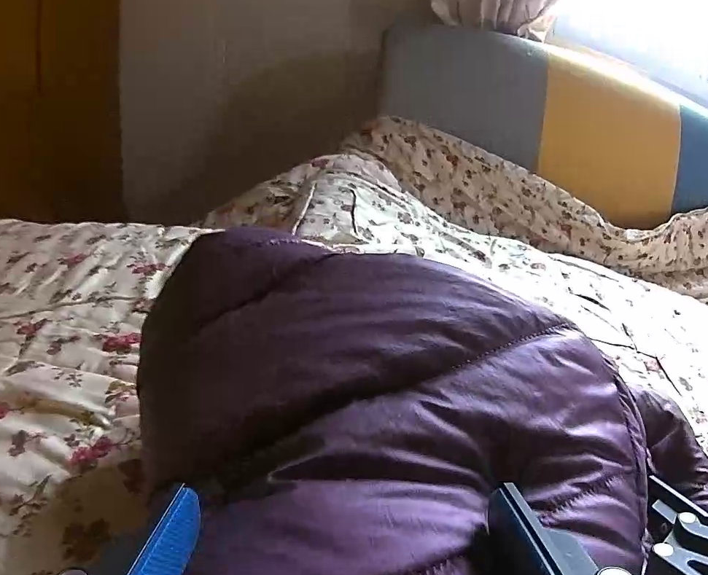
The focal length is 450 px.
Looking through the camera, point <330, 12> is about 1.18 metres away.
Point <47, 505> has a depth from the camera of 0.18 metres.
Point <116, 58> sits 1.31 metres from the camera.
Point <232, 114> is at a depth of 1.38 metres.
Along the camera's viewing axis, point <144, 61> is 1.33 metres out.
